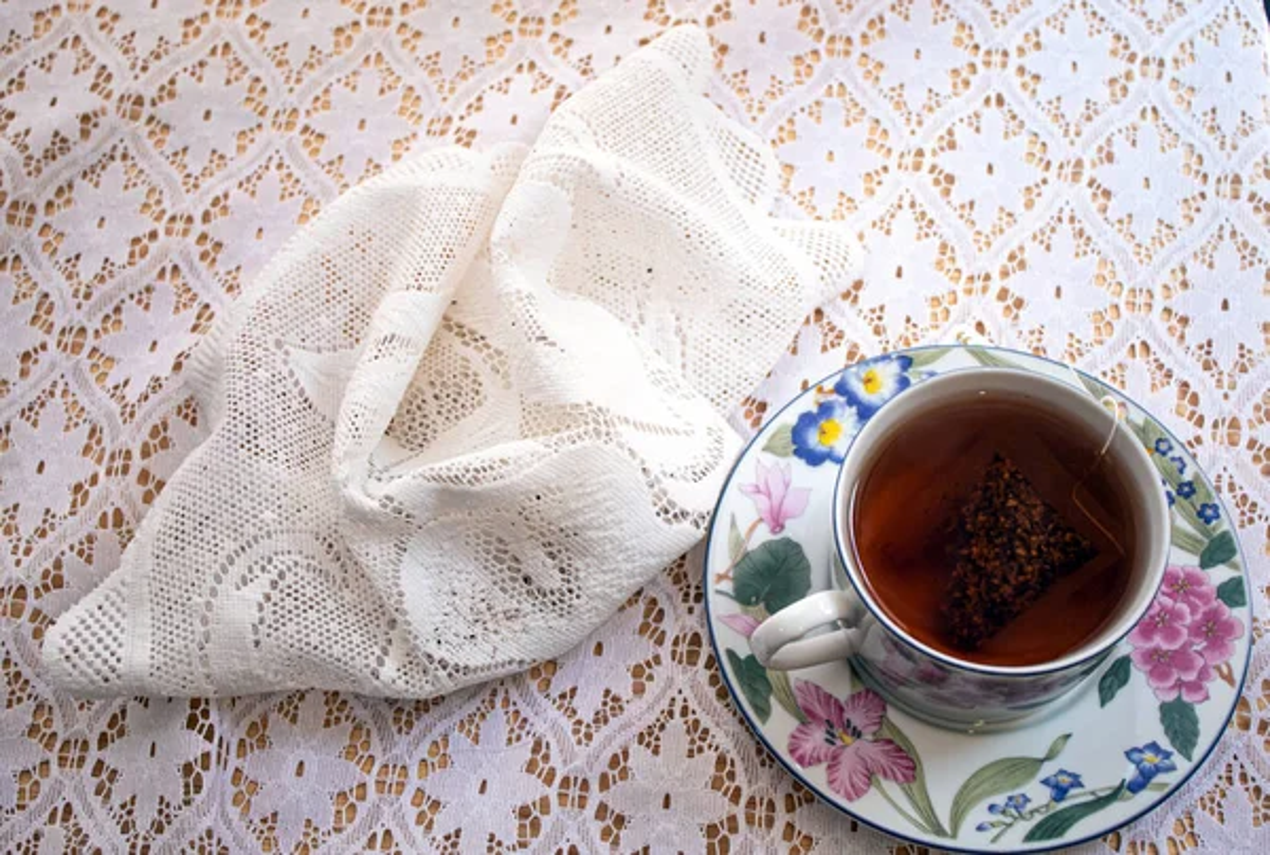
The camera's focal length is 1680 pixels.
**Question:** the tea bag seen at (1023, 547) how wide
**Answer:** 4.7 centimetres

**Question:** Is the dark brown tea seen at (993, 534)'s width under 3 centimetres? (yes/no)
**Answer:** no

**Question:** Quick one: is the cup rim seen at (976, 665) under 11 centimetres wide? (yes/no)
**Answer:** yes

